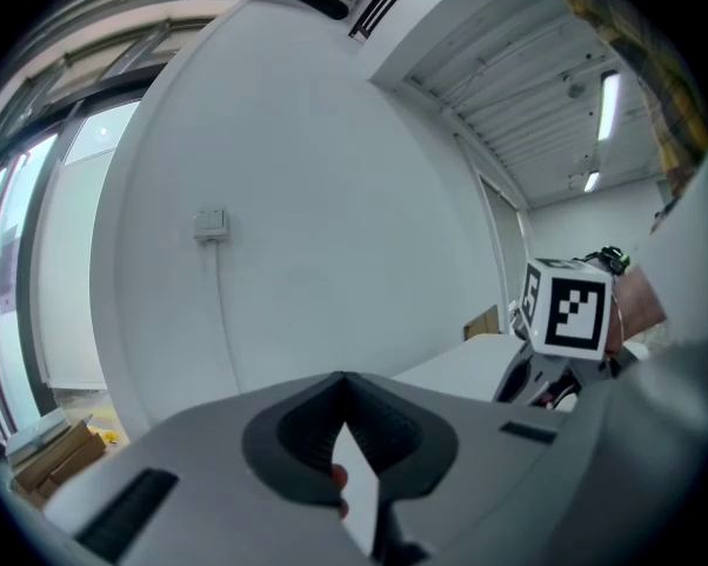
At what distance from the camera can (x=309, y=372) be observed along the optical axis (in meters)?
0.46

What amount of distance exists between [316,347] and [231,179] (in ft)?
1.85

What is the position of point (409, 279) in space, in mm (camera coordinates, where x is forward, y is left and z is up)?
(728, -234, 15)

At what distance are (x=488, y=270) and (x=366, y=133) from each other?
4.358 feet

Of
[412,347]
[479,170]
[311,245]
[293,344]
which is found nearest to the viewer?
[293,344]

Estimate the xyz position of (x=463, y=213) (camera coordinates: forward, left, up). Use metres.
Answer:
(1.148, -0.809, 0.509)

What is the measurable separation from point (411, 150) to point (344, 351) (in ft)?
3.82

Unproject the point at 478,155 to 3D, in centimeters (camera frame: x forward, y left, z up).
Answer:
(196.8, -181.6, 184.2)

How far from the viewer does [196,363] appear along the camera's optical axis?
0.32 meters

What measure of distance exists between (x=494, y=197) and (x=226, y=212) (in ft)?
13.19

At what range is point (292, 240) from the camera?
19.48 inches

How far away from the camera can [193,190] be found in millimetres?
356

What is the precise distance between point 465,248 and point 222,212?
127.3 centimetres

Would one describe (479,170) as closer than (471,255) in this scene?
No

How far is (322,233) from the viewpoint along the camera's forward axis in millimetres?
548

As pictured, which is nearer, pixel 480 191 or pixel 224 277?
pixel 224 277

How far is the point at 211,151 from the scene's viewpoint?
1.250ft

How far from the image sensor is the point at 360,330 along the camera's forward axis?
0.57 meters

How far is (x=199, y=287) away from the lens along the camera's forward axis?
354 mm

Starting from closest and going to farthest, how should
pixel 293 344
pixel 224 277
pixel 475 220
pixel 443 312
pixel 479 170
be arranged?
pixel 224 277
pixel 293 344
pixel 443 312
pixel 475 220
pixel 479 170

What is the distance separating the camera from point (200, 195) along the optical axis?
367 millimetres

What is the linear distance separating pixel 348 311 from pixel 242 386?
37.3 cm

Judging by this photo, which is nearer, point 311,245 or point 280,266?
point 280,266
